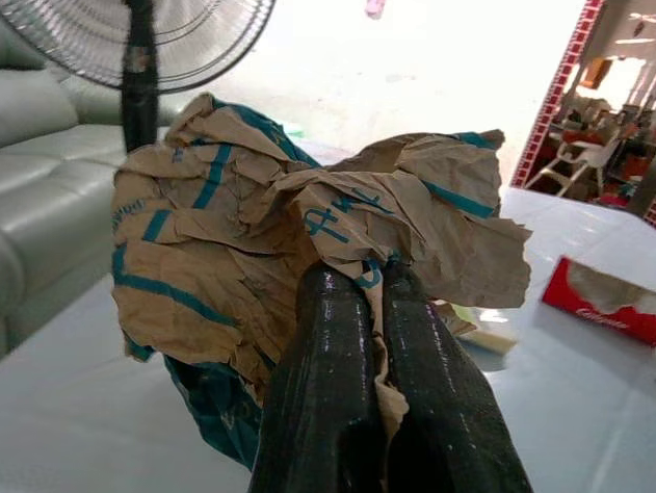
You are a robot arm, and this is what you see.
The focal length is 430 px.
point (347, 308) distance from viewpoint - 3.0 in.
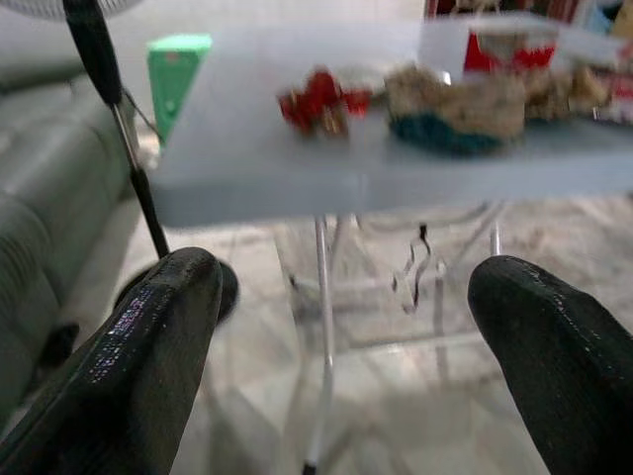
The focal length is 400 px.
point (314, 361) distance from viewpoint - 39.9 in.
